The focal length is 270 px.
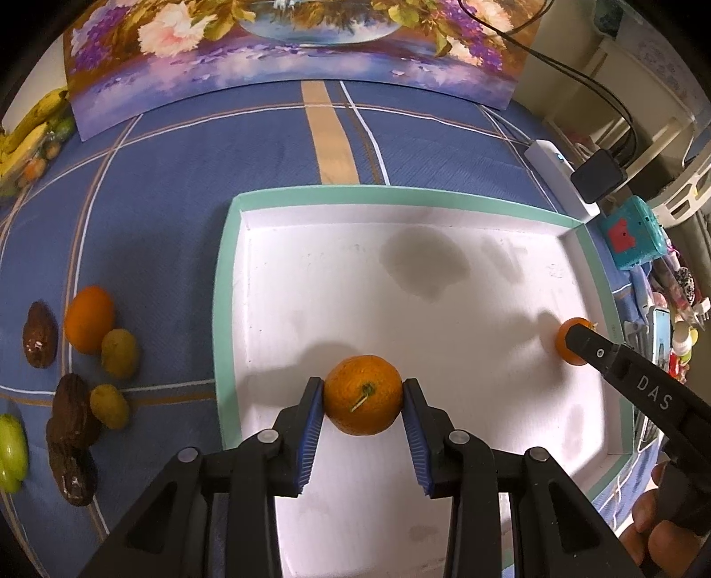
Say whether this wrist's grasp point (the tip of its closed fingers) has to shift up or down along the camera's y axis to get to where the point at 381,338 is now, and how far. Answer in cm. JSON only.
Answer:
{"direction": "up", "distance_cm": 2.1}

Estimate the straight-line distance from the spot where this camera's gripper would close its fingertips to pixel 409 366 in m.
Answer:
0.030

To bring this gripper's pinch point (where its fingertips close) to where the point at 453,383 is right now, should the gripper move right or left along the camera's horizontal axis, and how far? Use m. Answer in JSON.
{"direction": "right", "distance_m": 0.053}

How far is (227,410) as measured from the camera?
0.318ft

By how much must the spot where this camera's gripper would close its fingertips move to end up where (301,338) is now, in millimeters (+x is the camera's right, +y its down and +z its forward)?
(-30, -22, 6)

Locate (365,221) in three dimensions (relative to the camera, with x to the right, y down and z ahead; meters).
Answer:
(0.003, -0.056, 0.162)

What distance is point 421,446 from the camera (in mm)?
78

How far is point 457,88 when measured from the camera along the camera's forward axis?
25.3 centimetres

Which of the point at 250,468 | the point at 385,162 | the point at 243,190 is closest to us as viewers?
the point at 250,468

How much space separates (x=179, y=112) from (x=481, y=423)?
370 millimetres

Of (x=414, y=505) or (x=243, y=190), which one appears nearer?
(x=414, y=505)

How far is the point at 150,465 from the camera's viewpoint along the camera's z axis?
0.099 m

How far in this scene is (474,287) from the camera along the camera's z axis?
16.8 cm

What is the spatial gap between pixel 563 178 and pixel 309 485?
0.372 meters

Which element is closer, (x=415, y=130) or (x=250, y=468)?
(x=250, y=468)

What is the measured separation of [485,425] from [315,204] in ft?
0.531

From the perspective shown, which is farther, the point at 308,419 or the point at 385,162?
the point at 385,162

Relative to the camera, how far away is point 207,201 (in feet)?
0.486

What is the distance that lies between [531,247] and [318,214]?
0.577 ft

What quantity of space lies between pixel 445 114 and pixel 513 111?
20.5 centimetres

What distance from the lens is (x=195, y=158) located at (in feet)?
0.515

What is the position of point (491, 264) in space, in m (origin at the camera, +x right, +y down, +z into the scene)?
(0.095, -0.034, 0.177)

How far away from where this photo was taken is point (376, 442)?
127 millimetres

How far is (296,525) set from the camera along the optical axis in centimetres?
10.6

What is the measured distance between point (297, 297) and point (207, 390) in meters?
0.069

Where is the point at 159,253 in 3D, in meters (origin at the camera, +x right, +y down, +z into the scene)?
(-0.124, -0.036, 0.133)

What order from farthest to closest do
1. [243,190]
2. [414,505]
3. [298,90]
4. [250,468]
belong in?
[298,90], [243,190], [414,505], [250,468]
